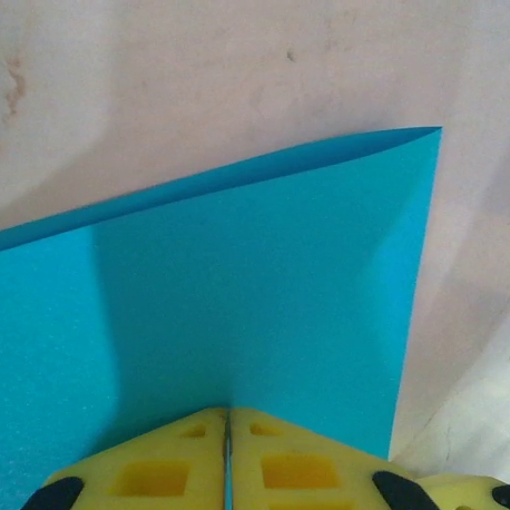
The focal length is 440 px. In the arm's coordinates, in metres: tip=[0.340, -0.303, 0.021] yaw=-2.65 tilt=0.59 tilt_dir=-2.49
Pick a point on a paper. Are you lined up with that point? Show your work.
Paper: pixel (251, 283)
Going straight down, the gripper lands at: (224, 425)
Error right in the image ≈ 0.005 m
Error up in the image ≈ 0.033 m
Image right, in the arm's axes = (cos(yaw), sin(yaw)) = (cos(-2.65), sin(-2.65)) = (-0.882, -0.472)
Image up, in the arm's axes = (-sin(yaw), cos(yaw)) = (0.472, -0.882)
Move = error right × image right + error up × image up = 0.005 × (-0.882, -0.472) + 0.033 × (0.472, -0.882) = (0.011, -0.031) m
Target = tip + move = (0.340, -0.303) + (0.011, -0.031) = (0.351, -0.334) m
Length of the move = √(0.011² + (-0.031)²) = 0.033 m
Lined up (within 0.02 m)? 0.033 ≥ 0.02, so no
